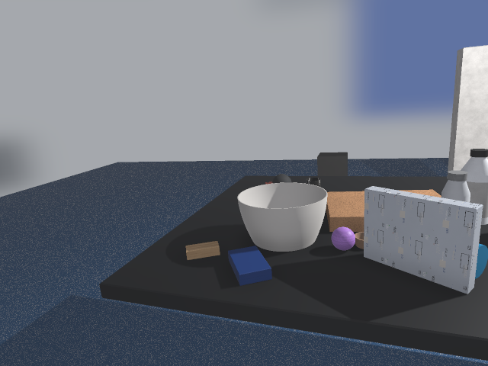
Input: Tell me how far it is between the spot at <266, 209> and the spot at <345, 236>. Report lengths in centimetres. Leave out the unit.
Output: 15.0
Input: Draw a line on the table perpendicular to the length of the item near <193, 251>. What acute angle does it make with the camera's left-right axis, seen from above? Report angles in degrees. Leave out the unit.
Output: 80
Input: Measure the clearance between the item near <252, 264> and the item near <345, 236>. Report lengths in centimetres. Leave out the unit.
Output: 13.6
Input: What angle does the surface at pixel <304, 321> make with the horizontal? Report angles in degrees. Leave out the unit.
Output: 90
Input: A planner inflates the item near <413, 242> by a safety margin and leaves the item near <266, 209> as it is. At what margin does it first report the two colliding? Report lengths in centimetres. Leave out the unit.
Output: 7.7
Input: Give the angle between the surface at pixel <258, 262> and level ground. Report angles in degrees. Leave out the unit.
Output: 0
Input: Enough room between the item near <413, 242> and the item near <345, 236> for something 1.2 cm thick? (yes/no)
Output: yes
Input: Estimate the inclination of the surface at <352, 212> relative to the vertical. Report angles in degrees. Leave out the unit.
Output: 90
